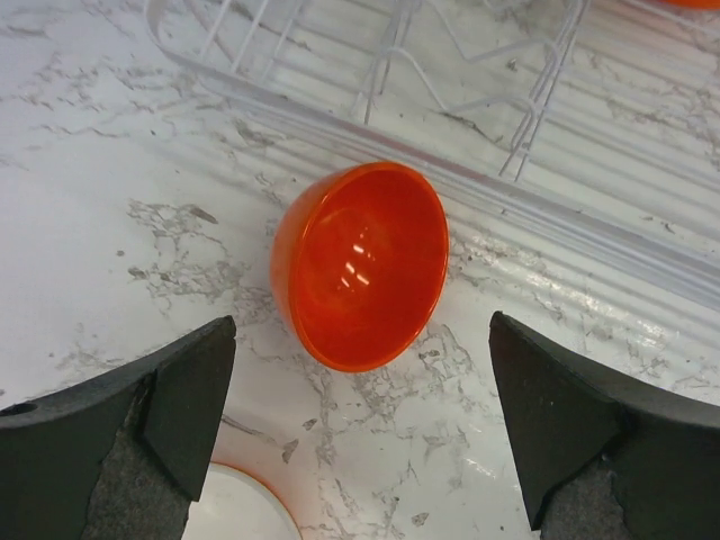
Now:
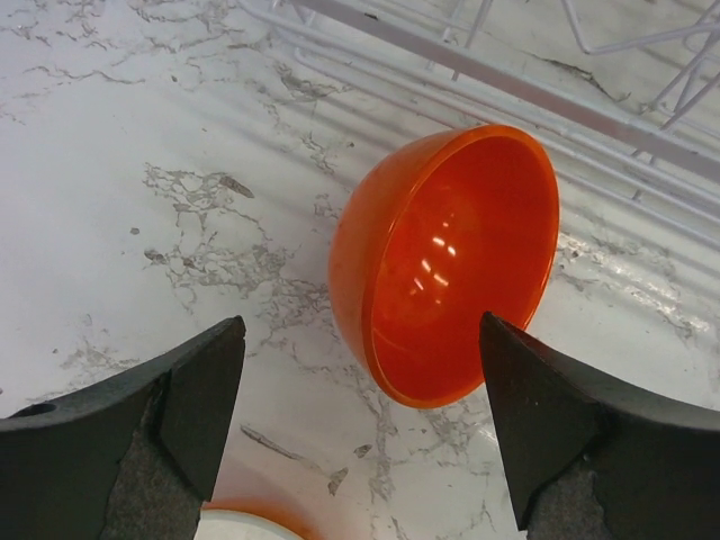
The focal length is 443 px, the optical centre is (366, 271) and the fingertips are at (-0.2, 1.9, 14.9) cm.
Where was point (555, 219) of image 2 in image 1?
[444, 232]
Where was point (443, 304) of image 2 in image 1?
[366, 298]
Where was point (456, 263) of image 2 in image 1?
[373, 266]
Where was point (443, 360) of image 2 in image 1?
[366, 341]
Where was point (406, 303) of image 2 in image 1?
[336, 297]
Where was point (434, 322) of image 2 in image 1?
[360, 312]
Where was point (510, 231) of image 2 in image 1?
[412, 240]
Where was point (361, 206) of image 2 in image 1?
[291, 221]
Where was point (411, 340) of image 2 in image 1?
[341, 327]
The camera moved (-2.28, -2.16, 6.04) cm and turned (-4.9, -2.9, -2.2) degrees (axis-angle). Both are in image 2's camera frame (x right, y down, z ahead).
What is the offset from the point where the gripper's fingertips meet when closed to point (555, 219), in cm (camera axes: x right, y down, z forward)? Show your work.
Same point in image 1: (444, 232)
Lens distortion: small
With the camera's turn undone = (444, 232) rotated by (4.9, 2.9, 2.2) degrees = (471, 196)
Parallax in x = 471 − 555 = -84 px
Pixels from centre = 471 − 366 = 105 px
Depth = (focal length × move right − pixels from centre × move ahead) / parallax = (443 × (-2.28) − 105 × 6.04) / (-84) = (-1010.04 − 634.2) / (-84) = -1644.24 / (-84) = 19.6 cm
Right of the camera = (x − centre x) × depth / focal length = (555 − 366) × 19.6 / 443 = 8.4 cm
Down from the camera = (y − centre y) × depth / focal length = (219 − 271) × 19.6 / 443 = -2.3 cm
From the fingertips = (right, down, depth) − fingertips = (8.4, -2.3, 19.6) − (-0.2, 1.9, 14.9) = (8.6, -4.2, 4.7) cm
Between the fingers? no
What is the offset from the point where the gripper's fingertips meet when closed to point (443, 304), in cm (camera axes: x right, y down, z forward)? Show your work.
Same point in image 1: (366, 298)
Lens distortion: small
With the camera's turn undone = (366, 298) rotated by (4.9, 2.9, 2.2) degrees = (388, 261)
Parallax in x = 388 − 443 = -55 px
Pixels from centre = 388 − 366 = 22 px
Depth = (focal length × move right − pixels from centre × move ahead) / parallax = (443 × (-2.28) − 22 × 6.04) / (-55) = (-1010.04 − 132.88) / (-55) = -1142.92 / (-55) = 20.8 cm
Right of the camera = (x − centre x) × depth / focal length = (443 − 366) × 20.8 / 443 = 3.6 cm
Down from the camera = (y − centre y) × depth / focal length = (304 − 271) × 20.8 / 443 = 1.5 cm
From the fingertips = (right, down, depth) − fingertips = (3.6, 1.5, 20.8) − (-0.2, 1.9, 14.9) = (3.8, -0.4, 5.9) cm
Between the fingers? no
